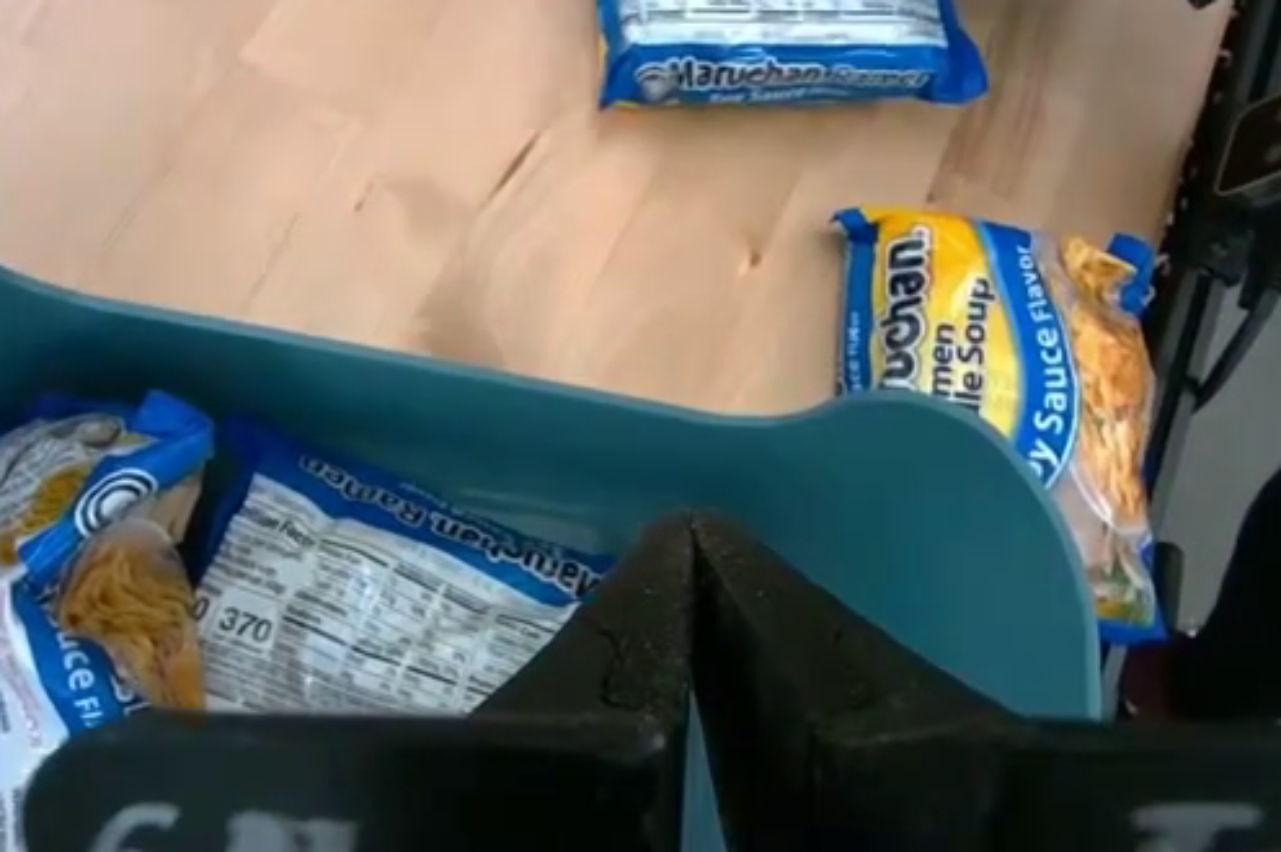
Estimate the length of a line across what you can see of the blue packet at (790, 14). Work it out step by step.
Real size ≈ 13.1 cm
Opposite edges: (600, 14), (954, 14)
Size in the image = 954 - 600 = 354 px
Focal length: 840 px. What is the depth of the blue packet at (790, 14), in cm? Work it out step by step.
Depth = focal length × real size / size in the image = 840 × 13.1 / 354 = 31.1 cm
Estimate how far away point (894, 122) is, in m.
0.320
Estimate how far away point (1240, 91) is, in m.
0.351
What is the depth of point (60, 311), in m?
0.170
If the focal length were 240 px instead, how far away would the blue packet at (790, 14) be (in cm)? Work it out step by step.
Depth = focal length × real size / size in the image = 240 × 13.1 / 354 = 8.9 cm
